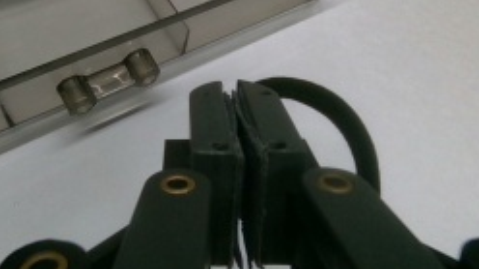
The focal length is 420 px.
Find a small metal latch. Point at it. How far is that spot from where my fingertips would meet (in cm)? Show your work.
Where the fingertips would meet: pixel (221, 121), depth: about 11.4 cm
Small metal latch: pixel (84, 88), depth: about 14.2 cm
Ahead = object depth - fingertip depth = 14.2 - 11.4 = 2.8 cm
Right of the fingertips: about -4.4 cm
Down from the fingertips: about -0.9 cm
Straight-line distance = sqrt(ahead^2 + right^2 + down^2) = sqrt(2.8^2 + (-4.4)^2 + (-0.9)^2) = 5.3 cm
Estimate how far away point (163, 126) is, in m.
0.160
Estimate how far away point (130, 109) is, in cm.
16.2
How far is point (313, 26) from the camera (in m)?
0.195
